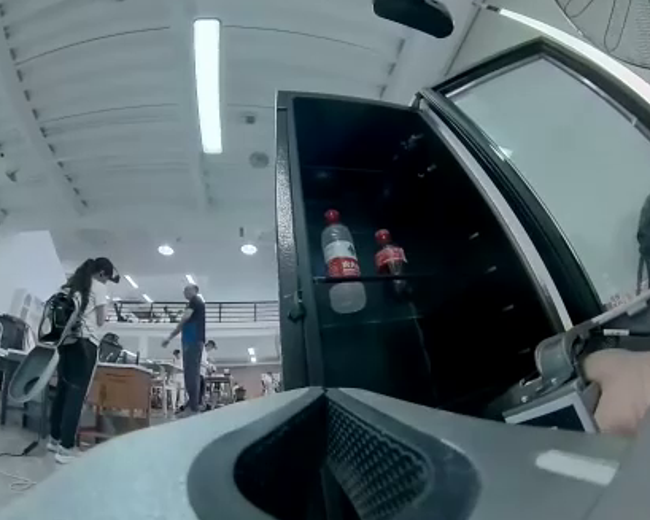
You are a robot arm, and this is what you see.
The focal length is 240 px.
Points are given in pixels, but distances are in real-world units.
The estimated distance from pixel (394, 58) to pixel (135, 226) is 3.82 metres.
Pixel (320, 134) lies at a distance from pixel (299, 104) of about 0.08 metres.
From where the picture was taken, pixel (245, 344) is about 4.87 metres away.
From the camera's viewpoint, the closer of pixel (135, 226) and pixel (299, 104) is pixel (299, 104).
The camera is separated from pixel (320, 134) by 0.52 metres.
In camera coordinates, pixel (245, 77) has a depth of 1.83 metres.
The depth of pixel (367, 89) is 2.11 metres.
